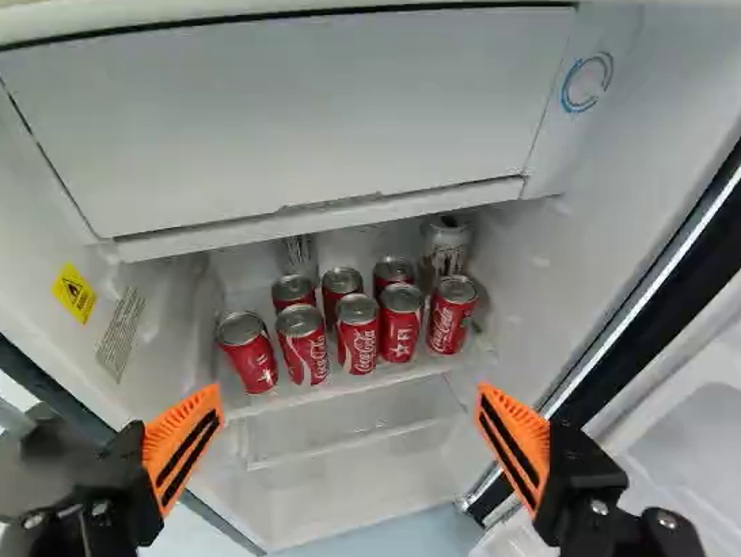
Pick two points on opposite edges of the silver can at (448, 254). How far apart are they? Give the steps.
Physical span: about 5.9 cm
Endpoints: (423, 253), (467, 255)
Span in pixels = sqrt((467 - 423)^2 + (255 - 253)^2) = 44 px
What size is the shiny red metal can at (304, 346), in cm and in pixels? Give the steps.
Physical span: about 10.7 cm
Endpoints: (294, 305), (314, 384)
Span in pixels = sqrt((314 - 294)^2 + (384 - 305)^2) = 81 px
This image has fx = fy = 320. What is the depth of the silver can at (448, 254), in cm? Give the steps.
Depth = focal length * physical span / span in pixels = 320 * 5.9 / 44 = 42.9 cm
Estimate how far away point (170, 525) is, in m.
0.65
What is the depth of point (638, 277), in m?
0.26
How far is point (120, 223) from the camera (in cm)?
21.8
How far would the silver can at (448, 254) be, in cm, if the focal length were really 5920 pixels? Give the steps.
Depth = focal length * physical span / span in pixels = 5920 * 5.9 / 44 = 793.8 cm
